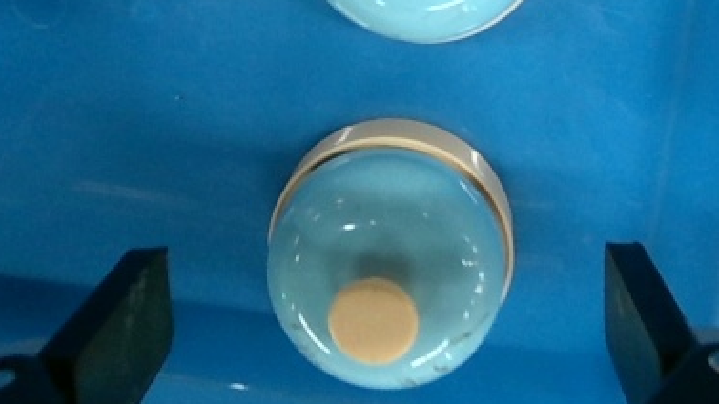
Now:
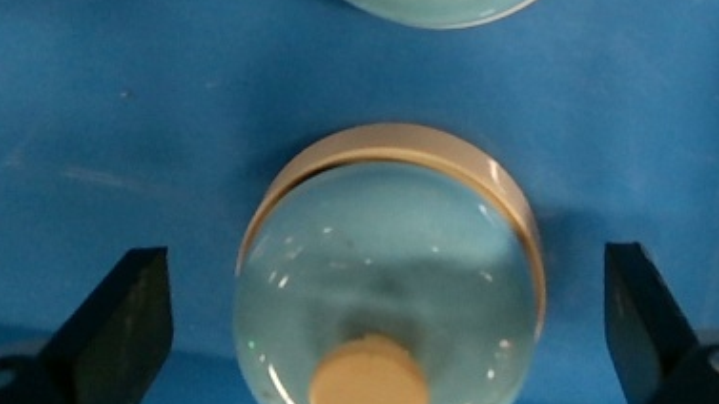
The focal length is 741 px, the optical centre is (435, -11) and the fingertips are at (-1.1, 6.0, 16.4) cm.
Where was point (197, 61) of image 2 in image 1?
[237, 70]
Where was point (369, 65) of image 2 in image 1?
[373, 71]
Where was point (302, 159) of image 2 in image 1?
[321, 146]
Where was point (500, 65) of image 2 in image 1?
[476, 70]
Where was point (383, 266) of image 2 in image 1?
[384, 227]
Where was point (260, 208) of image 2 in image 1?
[287, 186]
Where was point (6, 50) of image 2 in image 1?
[82, 63]
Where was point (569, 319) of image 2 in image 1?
[534, 275]
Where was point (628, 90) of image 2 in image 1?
[577, 89]
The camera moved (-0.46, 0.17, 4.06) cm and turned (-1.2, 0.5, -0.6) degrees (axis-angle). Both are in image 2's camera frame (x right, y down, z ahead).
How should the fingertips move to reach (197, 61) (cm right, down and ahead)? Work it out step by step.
Same point in image 1: (237, 70)
Lens distortion: small
With the camera's turn undone = (237, 70) rotated by (1.2, -0.5, 0.6) degrees = (230, 52)
Parallax in x = 230 - 197 = 33 px
Pixels from centre = 230 - 435 = -205 px
Depth = (focal length * move right - pixels from centre * move ahead) / parallax = (741 * (-0.46) - (-205) * 4.06) / 33 = (-340.86 - (-832.3)) / 33 = 491.44 / 33 = 14.9 cm
Right of the camera = (x - centre x) * depth / focal length = (197 - 435) * 14.9 / 741 = -4.8 cm
Down from the camera = (y - centre y) * depth / focal length = (61 - (-11)) * 14.9 / 741 = 1.4 cm
Offset = (right, down, depth) - fingertips = (-4.8, 1.4, 14.9) - (-1.1, 6.0, 16.4) = (-3.7, -4.6, -1.5) cm
If I closed now, would that point be between the fingertips? no
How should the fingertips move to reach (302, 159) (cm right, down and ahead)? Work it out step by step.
Same point in image 1: (321, 146)
Lens distortion: small
With the camera's turn undone = (321, 146) rotated by (1.2, -0.5, 0.6) degrees = (313, 129)
Parallax in y = 129 - 159 = -30 px
Pixels from centre = 129 - (-11) = 140 px
Depth = (focal length * move down - pixels from centre * move ahead) / parallax = (741 * 0.17 - 140 * 4.06) / (-30) = (125.97 - 568.4) / (-30) = -442.43 / (-30) = 14.7 cm
Right of the camera = (x - centre x) * depth / focal length = (302 - 435) * 14.7 / 741 = -2.6 cm
Down from the camera = (y - centre y) * depth / focal length = (159 - (-11)) * 14.7 / 741 = 3.4 cm
Offset = (right, down, depth) - fingertips = (-2.6, 3.4, 14.7) - (-1.1, 6.0, 16.4) = (-1.5, -2.6, -1.7) cm
If I closed now, would that point be between the fingertips? no
